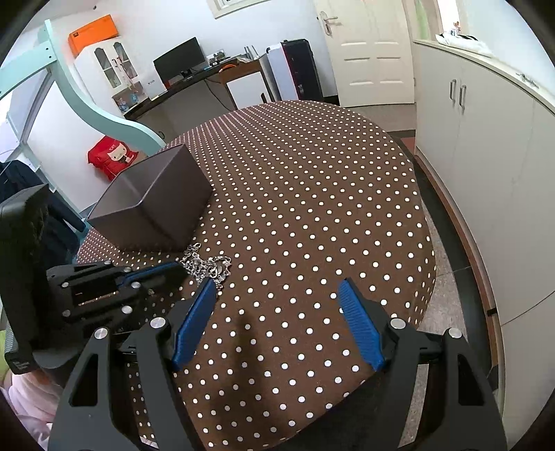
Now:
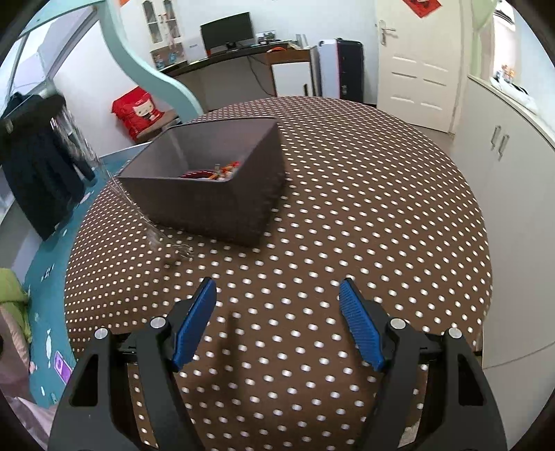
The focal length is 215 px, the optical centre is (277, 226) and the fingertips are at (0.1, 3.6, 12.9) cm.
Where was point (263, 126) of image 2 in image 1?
[171, 155]
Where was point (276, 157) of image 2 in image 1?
[197, 175]
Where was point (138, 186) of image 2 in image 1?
[102, 223]
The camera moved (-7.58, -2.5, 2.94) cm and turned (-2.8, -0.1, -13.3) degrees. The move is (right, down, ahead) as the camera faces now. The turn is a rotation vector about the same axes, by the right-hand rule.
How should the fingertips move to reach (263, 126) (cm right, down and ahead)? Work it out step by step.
In image 1: (171, 155)
Lens distortion: too large to triangulate
Depth ≈ 18.1 cm
Right of the camera ≈ -1.3 cm
Down from the camera ≈ -9.1 cm
From the fingertips = (right, down, depth) − fingertips = (-1.3, -9.1, 18.1) − (0.1, 3.6, 12.9) = (-1.4, -12.7, 5.2) cm
Between the fingers? no
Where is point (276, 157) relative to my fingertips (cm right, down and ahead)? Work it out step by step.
In image 1: (197, 175)
Lens distortion: too large to triangulate
Depth ≈ 18.0 cm
Right of the camera ≈ 0.0 cm
Down from the camera ≈ -6.0 cm
From the fingertips = (right, down, depth) − fingertips = (0.0, -6.0, 18.0) − (0.1, 3.6, 12.9) = (-0.1, -9.6, 5.1) cm
Between the fingers? no
